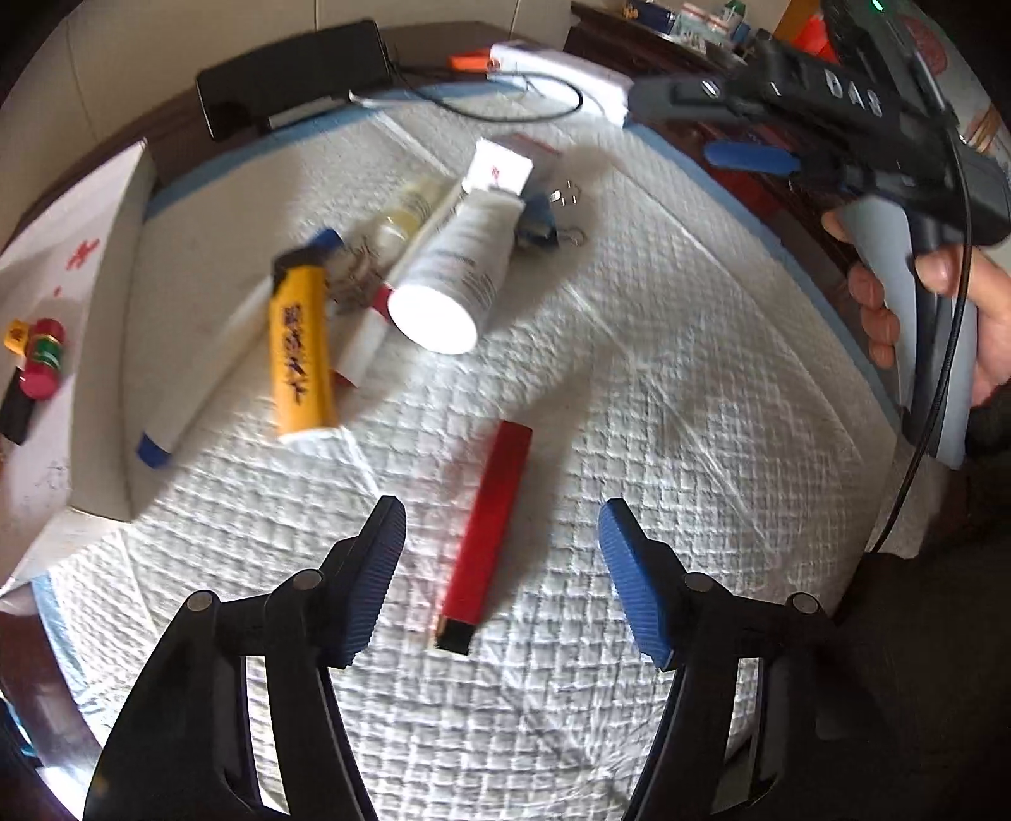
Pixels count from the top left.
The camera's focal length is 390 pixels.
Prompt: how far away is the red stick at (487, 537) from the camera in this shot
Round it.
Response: 12 cm

